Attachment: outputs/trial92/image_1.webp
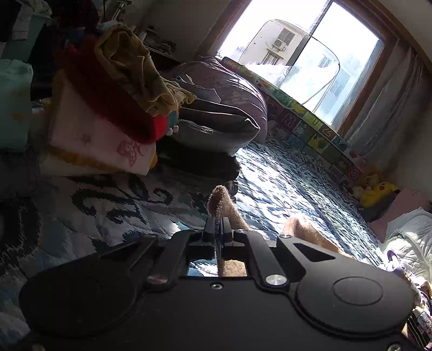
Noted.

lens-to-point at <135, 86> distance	19.1 centimeters
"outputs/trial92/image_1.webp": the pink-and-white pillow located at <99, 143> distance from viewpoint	20.7 centimeters
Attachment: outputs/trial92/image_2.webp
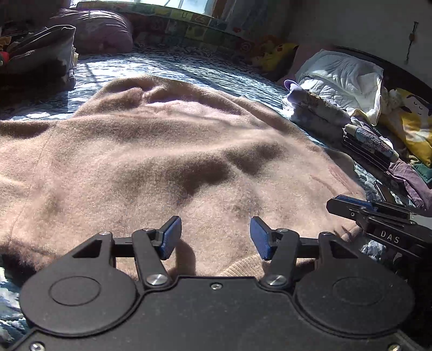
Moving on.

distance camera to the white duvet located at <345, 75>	79.7 centimeters
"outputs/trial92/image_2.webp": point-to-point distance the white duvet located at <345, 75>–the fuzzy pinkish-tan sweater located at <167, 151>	103.6 centimeters
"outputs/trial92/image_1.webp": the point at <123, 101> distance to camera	19.7 centimeters
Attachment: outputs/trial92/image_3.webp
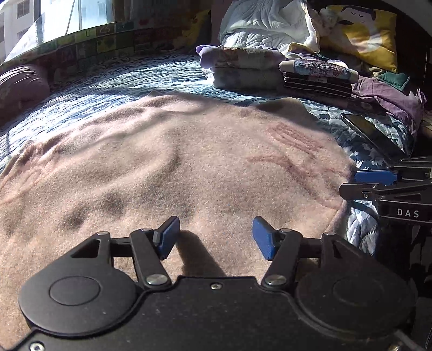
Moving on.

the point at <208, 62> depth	46.4 centimeters
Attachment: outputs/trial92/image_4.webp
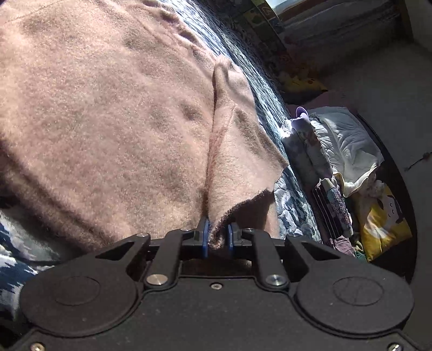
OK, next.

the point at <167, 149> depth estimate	15.8 centimeters
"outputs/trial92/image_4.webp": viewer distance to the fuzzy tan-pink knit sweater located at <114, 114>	12.4 centimeters
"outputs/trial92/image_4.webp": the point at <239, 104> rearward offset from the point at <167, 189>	18.3 centimeters
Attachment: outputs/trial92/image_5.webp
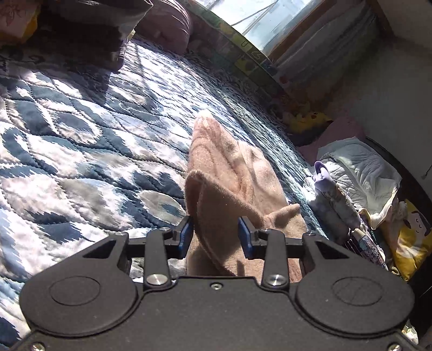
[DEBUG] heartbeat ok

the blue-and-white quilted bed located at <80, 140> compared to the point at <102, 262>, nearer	the point at <102, 262>
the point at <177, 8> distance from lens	88.8 centimeters
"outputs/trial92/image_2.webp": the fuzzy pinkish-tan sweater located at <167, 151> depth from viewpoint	24.5 centimeters
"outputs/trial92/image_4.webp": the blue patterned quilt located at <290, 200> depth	40.0 centimeters
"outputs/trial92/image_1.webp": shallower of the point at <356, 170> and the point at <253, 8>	the point at <253, 8>
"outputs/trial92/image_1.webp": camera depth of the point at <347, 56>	136.9 centimeters
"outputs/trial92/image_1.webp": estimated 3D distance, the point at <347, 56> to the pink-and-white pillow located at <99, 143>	210.9 centimeters
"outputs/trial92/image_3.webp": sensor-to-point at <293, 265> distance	6.6 centimeters
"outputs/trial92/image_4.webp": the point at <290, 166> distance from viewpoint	55.6 centimeters
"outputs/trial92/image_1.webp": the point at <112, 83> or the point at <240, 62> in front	the point at <112, 83>
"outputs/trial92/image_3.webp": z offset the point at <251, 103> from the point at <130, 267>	27.7 centimeters
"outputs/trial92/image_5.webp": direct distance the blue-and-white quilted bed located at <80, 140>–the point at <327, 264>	21.6 centimeters
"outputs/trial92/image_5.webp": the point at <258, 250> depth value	9.6 centimeters
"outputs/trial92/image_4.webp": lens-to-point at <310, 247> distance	8.2 centimeters
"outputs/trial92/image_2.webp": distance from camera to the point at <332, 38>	116.9 centimeters
